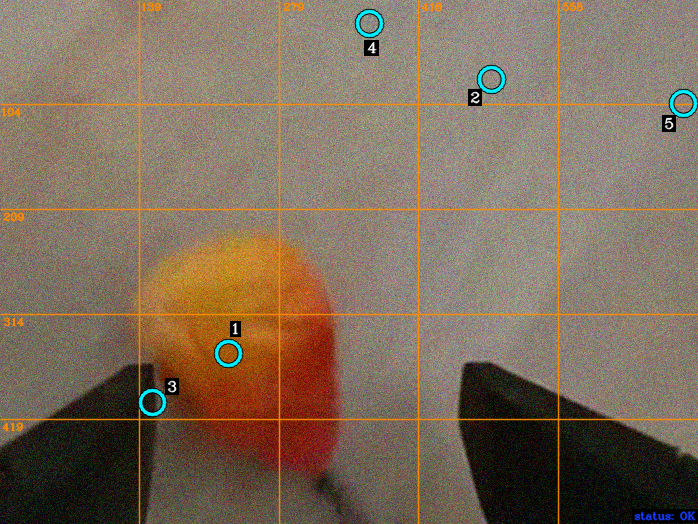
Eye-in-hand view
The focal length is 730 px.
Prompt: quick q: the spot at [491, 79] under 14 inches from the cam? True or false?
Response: True.

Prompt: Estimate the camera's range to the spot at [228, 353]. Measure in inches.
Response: 4.0

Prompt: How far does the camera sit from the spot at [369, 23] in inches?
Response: 5.8

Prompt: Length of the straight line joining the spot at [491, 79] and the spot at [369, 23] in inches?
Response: 1.1

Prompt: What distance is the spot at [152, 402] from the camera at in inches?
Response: 3.8

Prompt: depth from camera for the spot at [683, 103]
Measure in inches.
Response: 6.5

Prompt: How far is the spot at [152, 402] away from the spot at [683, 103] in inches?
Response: 5.1

